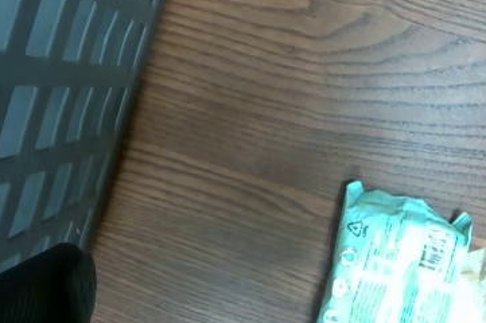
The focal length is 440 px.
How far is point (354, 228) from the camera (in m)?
0.260
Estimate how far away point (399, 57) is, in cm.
27.8
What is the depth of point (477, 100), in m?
0.275
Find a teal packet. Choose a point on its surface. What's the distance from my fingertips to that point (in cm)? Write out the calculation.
Where the fingertips would meet: pixel (291, 270), depth ≈ 9.5 cm
Teal packet: pixel (400, 249), depth ≈ 25.7 cm
Ahead = object depth − fingertip depth = 25.7 − 9.5 = 16.2 cm
Right of the fingertips ≈ 6.2 cm
Down from the fingertips ≈ 4.5 cm
Total distance = √(ahead² + right² + down²) = √(16.2² + 6.2² + 4.5²) = 17.9 cm
